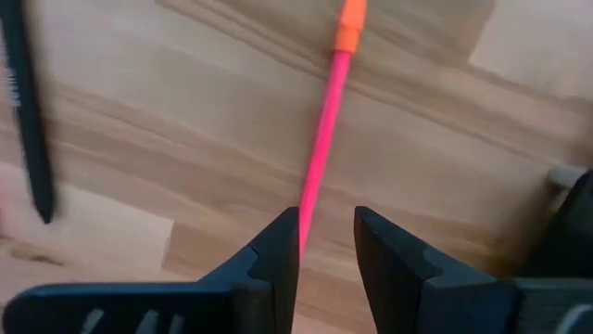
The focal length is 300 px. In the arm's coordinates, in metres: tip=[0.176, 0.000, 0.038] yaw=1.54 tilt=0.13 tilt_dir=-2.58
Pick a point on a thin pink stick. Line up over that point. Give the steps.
Thin pink stick: at (340, 66)
Going straight down, the gripper lands at: (329, 177)
Offset right in the picture ≈ 0.003 m
Offset up in the picture ≈ 0.057 m
Picture right, in the arm's axes = (cos(yaw), sin(yaw)) = (cos(1.54), sin(1.54)) = (0.031, 1.000)
Picture up, in the arm's axes = (-sin(yaw), cos(yaw)) = (-1.000, 0.031)
Move = offset right × picture right + offset up × picture up = 0.003 × (0.031, 1.000) + 0.057 × (-1.000, 0.031) = (-0.057, 0.005) m
New position = tip + move = (0.176, 0.000) + (-0.057, 0.005) = (0.119, 0.005) m
Length of the move = √((-0.057)² + 0.005²) = 0.057 m
Lined up before moving (within 0.02 m)? 0.057 ≥ 0.02, so no
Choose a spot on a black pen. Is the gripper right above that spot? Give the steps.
Black pen: at (17, 50)
Going straight down, the gripper lands at: (329, 177)
Offset right in the picture ≈ -0.151 m
Offset up in the picture ≈ 0.063 m
Picture right, in the arm's axes = (cos(yaw), sin(yaw)) = (cos(1.54), sin(1.54)) = (0.031, 1.000)
Picture up, in the arm's axes = (-sin(yaw), cos(yaw)) = (-1.000, 0.031)
Move = offset right × picture right + offset up × picture up = -0.151 × (0.031, 1.000) + 0.063 × (-1.000, 0.031) = (-0.068, -0.149) m
New position = tip + move = (0.176, 0.000) + (-0.068, -0.149) = (0.108, -0.149) m
Length of the move = √((-0.068)² + (-0.149)²) = 0.164 m
Lined up (within 0.02 m)? 0.164 ≥ 0.02, so no
